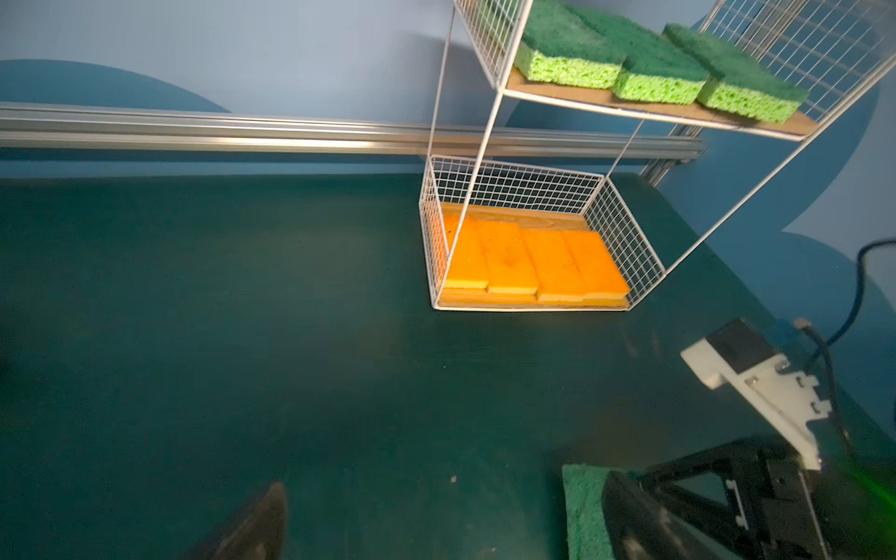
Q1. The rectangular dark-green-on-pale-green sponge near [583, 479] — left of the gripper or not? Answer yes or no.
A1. no

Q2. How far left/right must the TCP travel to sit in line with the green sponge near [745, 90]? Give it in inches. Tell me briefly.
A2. Estimate: 8.5 in right.

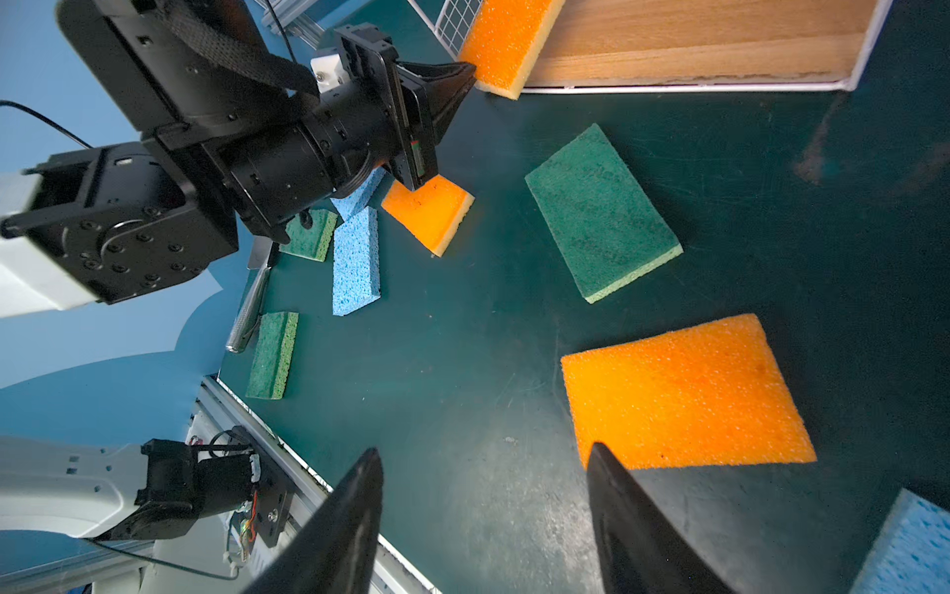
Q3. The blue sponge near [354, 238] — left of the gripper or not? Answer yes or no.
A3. yes

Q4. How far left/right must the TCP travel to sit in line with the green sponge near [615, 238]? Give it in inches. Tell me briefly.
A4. Estimate: 3.8 in right.

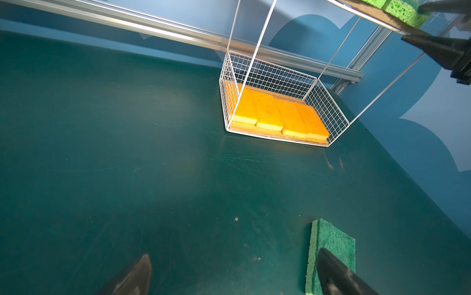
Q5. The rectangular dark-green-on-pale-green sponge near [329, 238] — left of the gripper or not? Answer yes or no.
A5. no

